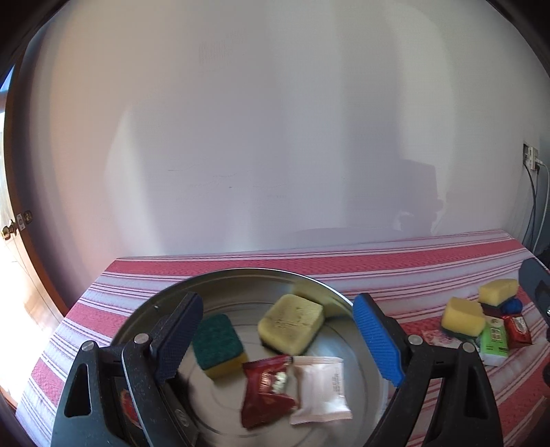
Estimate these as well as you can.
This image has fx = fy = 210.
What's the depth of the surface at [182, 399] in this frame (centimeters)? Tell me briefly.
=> Looks like 15.6 cm.
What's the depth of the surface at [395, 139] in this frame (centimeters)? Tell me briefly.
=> Looks like 31.1 cm.
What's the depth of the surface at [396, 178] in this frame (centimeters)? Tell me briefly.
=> Looks like 34.5 cm.
